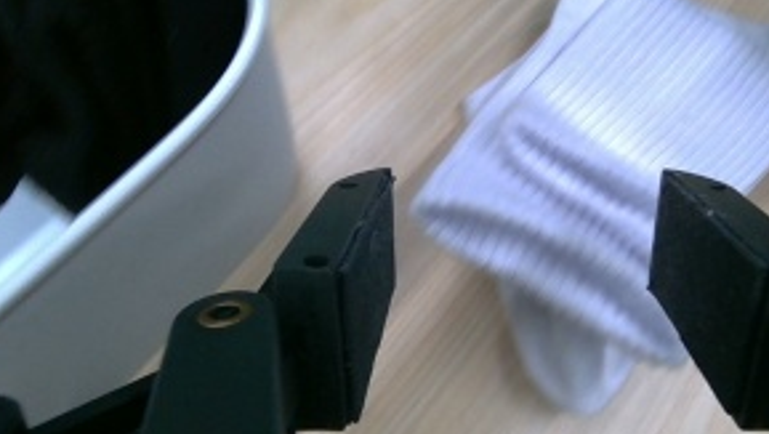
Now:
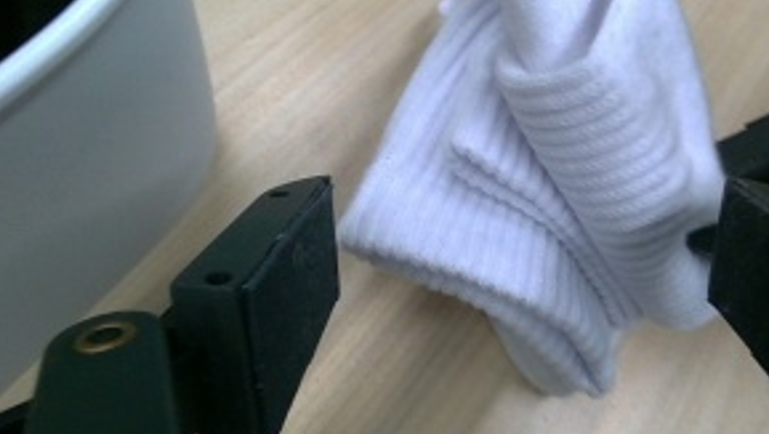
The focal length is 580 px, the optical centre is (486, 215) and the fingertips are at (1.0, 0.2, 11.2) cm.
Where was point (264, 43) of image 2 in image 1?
[330, 90]
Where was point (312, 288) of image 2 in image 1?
[380, 276]
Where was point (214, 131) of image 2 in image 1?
[294, 161]
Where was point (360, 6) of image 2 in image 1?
[405, 54]
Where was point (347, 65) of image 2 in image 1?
[395, 103]
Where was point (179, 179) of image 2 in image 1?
[267, 202]
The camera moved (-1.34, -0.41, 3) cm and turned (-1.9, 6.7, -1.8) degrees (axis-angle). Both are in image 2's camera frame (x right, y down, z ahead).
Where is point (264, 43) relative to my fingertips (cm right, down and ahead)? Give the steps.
Same point in image 1: (330, 90)
Lens distortion: small
Without the rotation = (330, 90) rotated by (1.9, -6.7, 1.8) degrees = (258, 58)
Shift in y = 58 - 43 = 15 px
Pixels from centre = 58 - 215 = -157 px
Depth = (focal length * move down - pixels from centre * move ahead) / shift = (580 * (-0.41) - (-157) * 3) / 15 = (-237.8 - (-471)) / 15 = 233.2 / 15 = 15.5 cm
Right of the camera = (x - centre x) * depth / focal length = (264 - 486) * 15.5 / 580 = -5.9 cm
Down from the camera = (y - centre y) * depth / focal length = (43 - 215) * 15.5 / 580 = -4.6 cm
From the fingertips = (right, down, depth) - fingertips = (-5.9, -4.6, 15.5) - (1.0, 0.2, 11.2) = (-6.9, -4.8, 4.3) cm
Between the fingers? no
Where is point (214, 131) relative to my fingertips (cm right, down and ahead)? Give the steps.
Same point in image 1: (294, 161)
Lens distortion: small
Without the rotation = (294, 161) rotated by (1.9, -6.7, 1.8) degrees = (217, 131)
Shift in x = 217 - 214 = 3 px, too small to triangulate
Depth: about 12.6 cm
Right of the camera = (x - centre x) * depth / focal length = (214 - 486) * 12.6 / 580 = -5.9 cm
Down from the camera = (y - centre y) * depth / focal length = (131 - 215) * 12.6 / 580 = -1.8 cm
From the fingertips = (right, down, depth) - fingertips = (-5.9, -1.8, 12.6) - (1.0, 0.2, 11.2) = (-6.9, -2.0, 1.4) cm
Between the fingers? no
